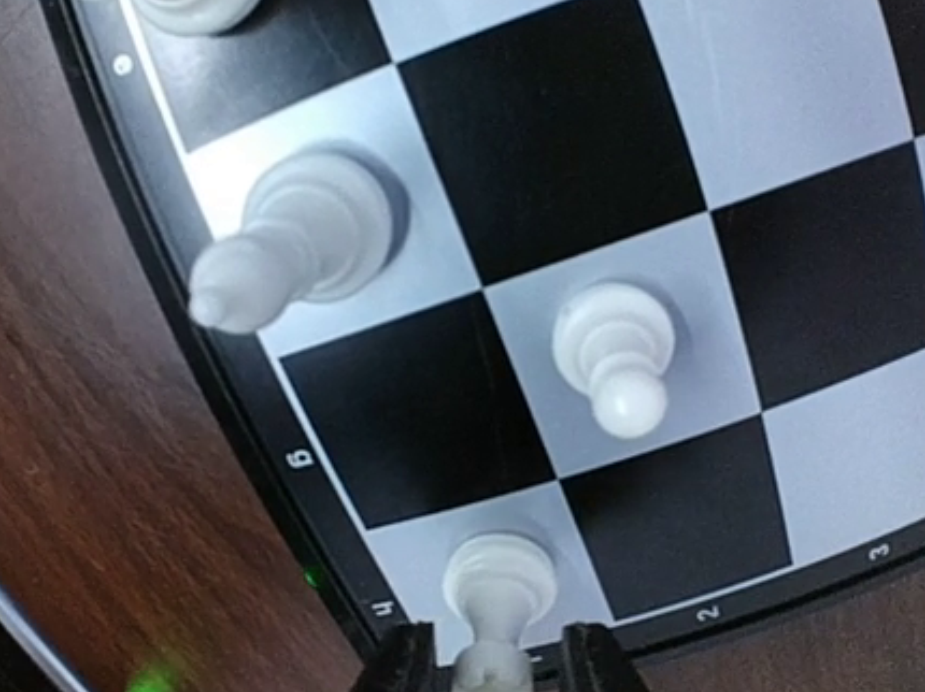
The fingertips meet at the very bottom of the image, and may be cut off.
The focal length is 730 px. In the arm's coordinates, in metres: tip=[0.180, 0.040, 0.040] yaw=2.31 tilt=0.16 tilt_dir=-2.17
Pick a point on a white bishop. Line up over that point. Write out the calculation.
White bishop: at (295, 241)
Where the gripper would land: (497, 660)
Gap right in the image ≈ -0.019 m
Gap up in the image ≈ 0.061 m
Image right, in the arm's axes = (cos(yaw), sin(yaw)) = (cos(2.31), sin(2.31)) = (-0.674, 0.739)
Image up, in the arm's axes = (-sin(yaw), cos(yaw)) = (-0.739, -0.674)
Move = gap right × image right + gap up × image up = -0.019 × (-0.674, 0.739) + 0.061 × (-0.739, -0.674) = (-0.032, -0.055) m
New position = tip + move = (0.180, 0.040) + (-0.032, -0.055) = (0.148, -0.015) m
Length of the move = √((-0.032)² + (-0.055)²) = 0.064 m
Lined up before moving (within 0.02 m)? 0.064 ≥ 0.02, so no
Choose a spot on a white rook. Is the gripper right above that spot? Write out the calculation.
White rook: at (493, 609)
Where the gripper would land: (497, 660)
Gap right in the image ≈ -0.001 m
Gap up in the image ≈ 0.005 m
Image right, in the arm's axes = (cos(yaw), sin(yaw)) = (cos(2.31), sin(2.31)) = (-0.674, 0.739)
Image up, in the arm's axes = (-sin(yaw), cos(yaw)) = (-0.739, -0.674)
Move = gap right × image right + gap up × image up = -0.001 × (-0.674, 0.739) + 0.005 × (-0.739, -0.674) = (-0.003, -0.004) m
New position = tip + move = (0.180, 0.040) + (-0.003, -0.004) = (0.177, 0.036) m
Length of the move = √((-0.003)² + (-0.004)²) = 0.005 m
Lined up (within 0.02 m)? 0.005 < 0.02, so yes
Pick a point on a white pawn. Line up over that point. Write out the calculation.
White pawn: at (618, 364)
Where the gripper would land: (497, 660)
Gap right in the image ≈ 0.014 m
Gap up in the image ≈ 0.045 m
Image right, in the arm's axes = (cos(yaw), sin(yaw)) = (cos(2.31), sin(2.31)) = (-0.674, 0.739)
Image up, in the arm's axes = (-sin(yaw), cos(yaw)) = (-0.739, -0.674)
Move = gap right × image right + gap up × image up = 0.014 × (-0.674, 0.739) + 0.045 × (-0.739, -0.674) = (-0.043, -0.020) m
New position = tip + move = (0.180, 0.040) + (-0.043, -0.020) = (0.137, 0.020) m
Length of the move = √((-0.043)² + (-0.020)²) = 0.047 m
Lined up before moving (within 0.02 m)? 0.047 ≥ 0.02, so no
